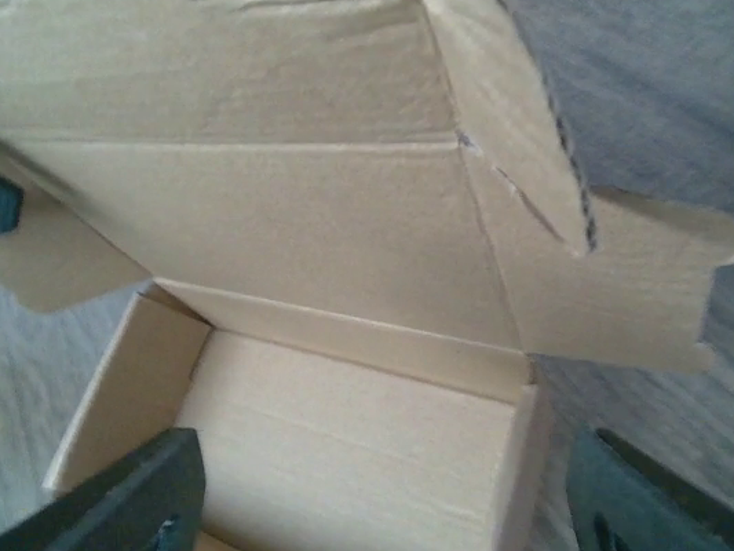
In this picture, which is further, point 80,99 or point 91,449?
point 91,449

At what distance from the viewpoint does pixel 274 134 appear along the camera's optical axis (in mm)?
110

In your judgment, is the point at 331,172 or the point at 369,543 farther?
the point at 369,543

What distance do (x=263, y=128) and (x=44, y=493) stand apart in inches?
11.19

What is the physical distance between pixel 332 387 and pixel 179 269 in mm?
84

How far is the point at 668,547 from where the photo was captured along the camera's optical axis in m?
0.069

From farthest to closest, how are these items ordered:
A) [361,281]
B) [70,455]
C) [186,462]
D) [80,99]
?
1. [70,455]
2. [361,281]
3. [80,99]
4. [186,462]

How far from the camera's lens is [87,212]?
0.620ft

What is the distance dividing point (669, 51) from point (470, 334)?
0.581 ft

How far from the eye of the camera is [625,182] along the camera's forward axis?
223 mm

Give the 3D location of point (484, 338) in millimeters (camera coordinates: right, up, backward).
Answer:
(36, -19, -163)

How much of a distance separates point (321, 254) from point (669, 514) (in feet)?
0.347

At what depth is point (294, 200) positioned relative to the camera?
131 mm

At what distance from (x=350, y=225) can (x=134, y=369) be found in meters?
0.164

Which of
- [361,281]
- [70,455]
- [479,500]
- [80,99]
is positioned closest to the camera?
[80,99]

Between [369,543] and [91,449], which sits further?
[91,449]

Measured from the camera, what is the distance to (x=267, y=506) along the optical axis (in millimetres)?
236

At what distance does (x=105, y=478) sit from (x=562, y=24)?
0.287m

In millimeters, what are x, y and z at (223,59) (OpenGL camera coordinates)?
(-25, 38, -95)

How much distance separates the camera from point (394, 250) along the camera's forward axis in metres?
0.135

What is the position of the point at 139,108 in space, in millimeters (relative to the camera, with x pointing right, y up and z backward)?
(-50, 37, -119)

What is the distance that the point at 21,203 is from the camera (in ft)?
0.578

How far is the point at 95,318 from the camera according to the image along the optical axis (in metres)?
0.335
